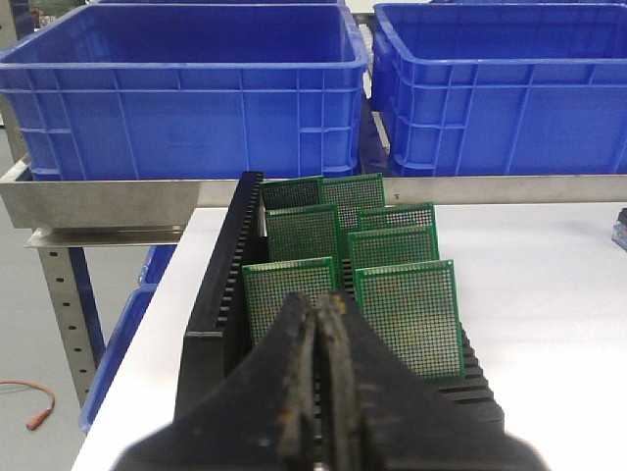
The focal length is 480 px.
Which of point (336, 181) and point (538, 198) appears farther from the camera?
point (538, 198)

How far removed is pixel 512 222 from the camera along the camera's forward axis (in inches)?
22.73

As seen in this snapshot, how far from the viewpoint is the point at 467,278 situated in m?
0.47

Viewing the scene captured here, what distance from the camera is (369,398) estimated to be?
2.81 inches

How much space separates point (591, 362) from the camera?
0.36 m

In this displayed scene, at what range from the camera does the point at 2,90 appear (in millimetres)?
532

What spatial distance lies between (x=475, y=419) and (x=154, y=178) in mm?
591

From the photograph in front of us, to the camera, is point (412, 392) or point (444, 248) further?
point (444, 248)

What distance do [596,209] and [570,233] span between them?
0.285ft

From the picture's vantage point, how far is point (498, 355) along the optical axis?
0.37 meters

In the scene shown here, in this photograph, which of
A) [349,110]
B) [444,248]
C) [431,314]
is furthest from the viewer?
[349,110]

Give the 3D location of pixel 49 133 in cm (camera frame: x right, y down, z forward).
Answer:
(-30.9, -9.3, 56.6)

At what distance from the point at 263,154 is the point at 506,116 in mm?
296

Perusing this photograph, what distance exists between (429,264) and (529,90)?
14.24 inches

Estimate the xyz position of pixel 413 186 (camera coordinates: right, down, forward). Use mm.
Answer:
(128, -34, 617)

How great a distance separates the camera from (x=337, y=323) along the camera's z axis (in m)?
0.10

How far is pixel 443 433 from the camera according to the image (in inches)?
2.43
